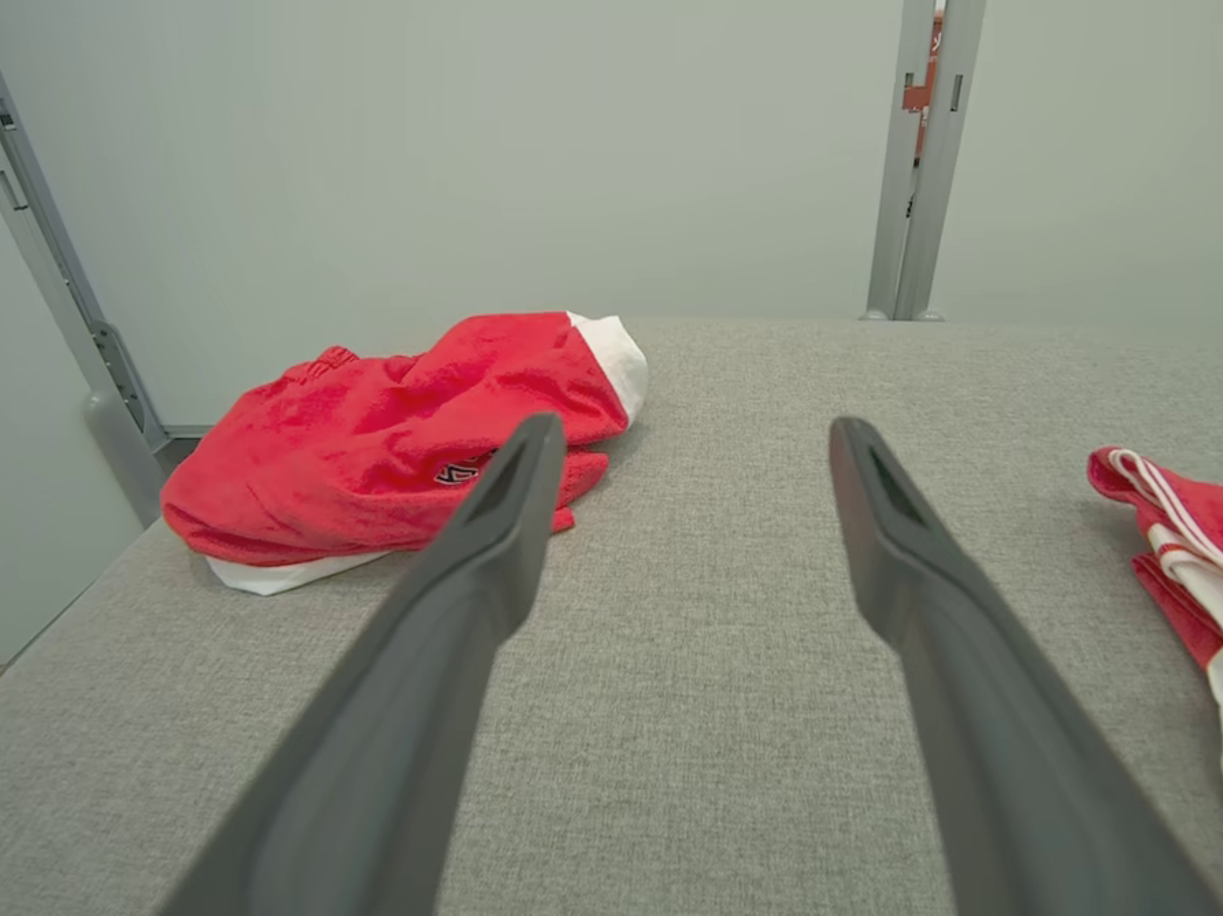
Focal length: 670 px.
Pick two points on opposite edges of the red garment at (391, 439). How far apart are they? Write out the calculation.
True size ≈ 20.8 cm
Endpoints: (178, 466), (637, 408)
Apparent size = √((637 − 178)² + (466 − 408)²) = 463 px
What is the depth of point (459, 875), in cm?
18.2
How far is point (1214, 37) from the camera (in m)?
0.638
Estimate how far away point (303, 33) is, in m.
0.672
